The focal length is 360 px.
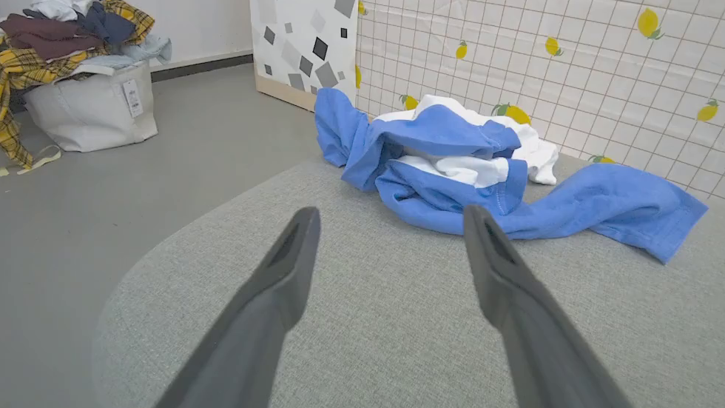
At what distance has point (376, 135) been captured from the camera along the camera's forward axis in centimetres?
32.3

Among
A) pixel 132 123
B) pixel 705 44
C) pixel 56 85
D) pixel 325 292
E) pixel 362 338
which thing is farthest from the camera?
pixel 132 123

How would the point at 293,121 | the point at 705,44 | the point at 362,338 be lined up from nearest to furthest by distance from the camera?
the point at 362,338, the point at 705,44, the point at 293,121

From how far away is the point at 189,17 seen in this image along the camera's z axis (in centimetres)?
161.1

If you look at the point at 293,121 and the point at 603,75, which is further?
the point at 293,121

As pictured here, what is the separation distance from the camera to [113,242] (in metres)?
0.83

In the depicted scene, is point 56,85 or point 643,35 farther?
point 56,85

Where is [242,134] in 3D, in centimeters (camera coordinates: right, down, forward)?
(-41.8, -24.5, 127.2)

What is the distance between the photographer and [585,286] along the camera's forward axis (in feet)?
0.89

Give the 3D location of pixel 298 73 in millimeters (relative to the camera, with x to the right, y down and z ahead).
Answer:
(-244, -502, 1380)

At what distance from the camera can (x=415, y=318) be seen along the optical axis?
0.25m

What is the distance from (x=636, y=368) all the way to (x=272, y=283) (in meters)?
0.25

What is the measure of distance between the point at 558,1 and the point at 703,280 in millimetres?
760

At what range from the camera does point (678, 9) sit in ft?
2.21

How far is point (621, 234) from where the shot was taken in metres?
0.31

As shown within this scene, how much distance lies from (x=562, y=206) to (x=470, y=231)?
254 millimetres

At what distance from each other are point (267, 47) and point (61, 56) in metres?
0.67

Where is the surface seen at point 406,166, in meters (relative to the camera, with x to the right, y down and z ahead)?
(0.040, -0.035, 0.325)

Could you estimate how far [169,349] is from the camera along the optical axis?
249mm

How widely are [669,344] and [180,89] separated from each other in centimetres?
178.3

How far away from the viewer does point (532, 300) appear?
0.07 m

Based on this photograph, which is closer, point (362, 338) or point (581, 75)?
point (362, 338)

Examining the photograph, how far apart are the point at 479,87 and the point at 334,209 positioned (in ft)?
2.63
